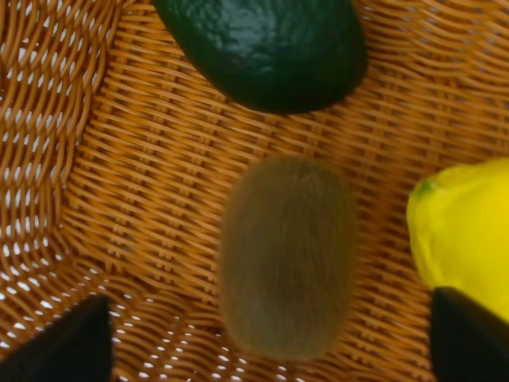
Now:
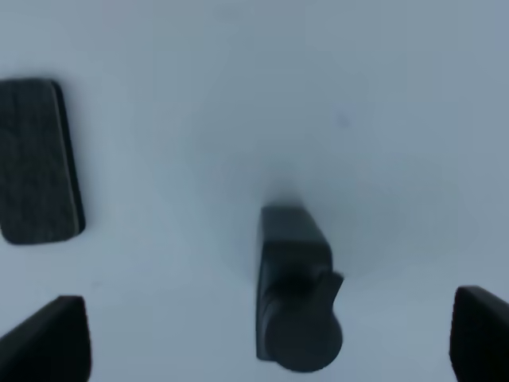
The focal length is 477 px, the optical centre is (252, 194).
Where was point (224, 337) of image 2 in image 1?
out of view
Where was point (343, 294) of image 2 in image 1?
out of view
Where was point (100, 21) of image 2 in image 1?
out of view
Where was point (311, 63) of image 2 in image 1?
out of view
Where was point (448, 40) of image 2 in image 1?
out of view
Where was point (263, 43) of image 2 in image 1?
out of view
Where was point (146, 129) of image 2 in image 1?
out of view
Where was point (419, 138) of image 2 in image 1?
out of view
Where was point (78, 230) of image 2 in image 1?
out of view
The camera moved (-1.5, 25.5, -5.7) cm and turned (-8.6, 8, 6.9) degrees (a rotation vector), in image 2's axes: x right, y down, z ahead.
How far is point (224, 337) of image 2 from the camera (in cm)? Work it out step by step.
Match in image 1: out of view, so can't triangulate
Estimated depth ~ 33.7 cm
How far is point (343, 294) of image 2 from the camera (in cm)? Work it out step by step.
Match in image 1: out of view, so can't triangulate
Estimated depth ~ 33.4 cm
